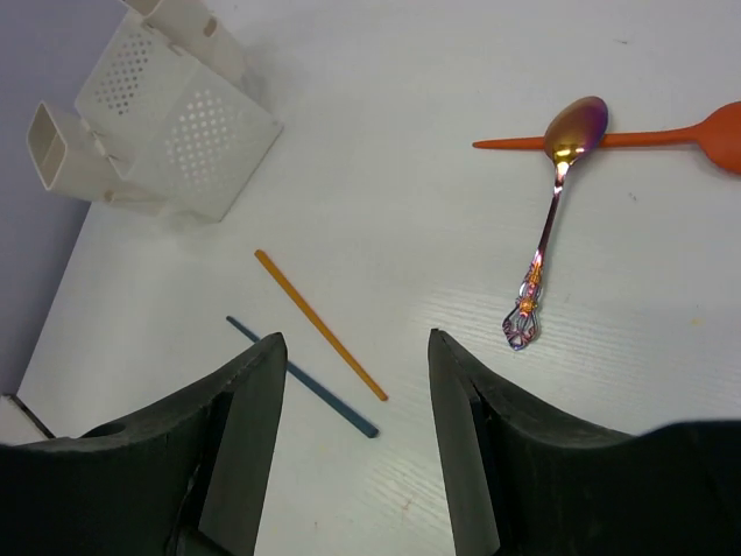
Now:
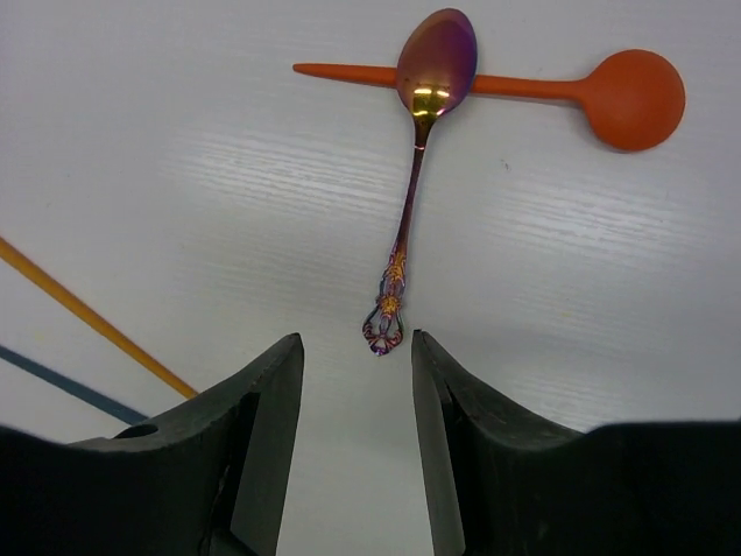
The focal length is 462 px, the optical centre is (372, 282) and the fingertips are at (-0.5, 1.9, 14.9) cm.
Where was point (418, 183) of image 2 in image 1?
[557, 213]
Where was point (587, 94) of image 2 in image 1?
[704, 135]
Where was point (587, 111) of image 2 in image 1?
[705, 148]
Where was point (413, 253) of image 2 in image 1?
[550, 266]
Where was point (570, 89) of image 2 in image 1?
[688, 133]
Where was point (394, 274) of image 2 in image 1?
[532, 279]
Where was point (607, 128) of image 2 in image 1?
[727, 159]
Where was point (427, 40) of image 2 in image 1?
[568, 116]
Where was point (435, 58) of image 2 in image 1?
[573, 126]
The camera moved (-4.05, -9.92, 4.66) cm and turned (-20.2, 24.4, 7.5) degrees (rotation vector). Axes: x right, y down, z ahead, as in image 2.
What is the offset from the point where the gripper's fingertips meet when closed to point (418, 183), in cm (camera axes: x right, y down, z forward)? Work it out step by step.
Same point in image 1: (557, 213)
Lens distortion: small
Without the rotation = (557, 213) rotated by (20.2, -24.4, -7.5) degrees = (337, 27)
Shift in y = 27 - 183 = -156 px
Pixels from centre = 27 - 282 = -255 px
Depth = (focal length * move down - pixels from centre * move ahead) / shift = (462 * (-9.92) - (-255) * 4.66) / (-156) = (-4583.04 - (-1188.3)) / (-156) = -3394.74 / (-156) = 21.8 cm
Right of the camera = (x - centre x) * depth / focal length = (418 - 372) * 21.8 / 462 = 2.2 cm
Down from the camera = (y - centre y) * depth / focal length = (183 - 282) * 21.8 / 462 = -4.7 cm
Offset = (right, down, depth) - fingertips = (2.2, -4.7, 21.8) - (-0.5, 1.9, 14.9) = (2.7, -6.6, 6.9) cm
Would closing now pinch that exact spot? no
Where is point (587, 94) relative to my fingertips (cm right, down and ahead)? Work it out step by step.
Same point in image 1: (704, 135)
Lens distortion: small
Without the rotation = (704, 135) rotated by (20.2, -24.4, -7.5) degrees = (467, -59)
Shift in y = -59 - 94 = -153 px
Pixels from centre = -59 - 282 = -341 px
Depth = (focal length * move down - pixels from centre * move ahead) / shift = (462 * (-9.92) - (-341) * 4.66) / (-153) = (-4583.04 - (-1589.06)) / (-153) = -2993.98 / (-153) = 19.6 cm
Right of the camera = (x - centre x) * depth / focal length = (587 - 372) * 19.6 / 462 = 9.1 cm
Down from the camera = (y - centre y) * depth / focal length = (94 - 282) * 19.6 / 462 = -8.0 cm
Offset = (right, down, depth) - fingertips = (9.1, -8.0, 19.6) - (-0.5, 1.9, 14.9) = (9.6, -9.9, 4.7) cm
Would closing now pinch that exact spot? no
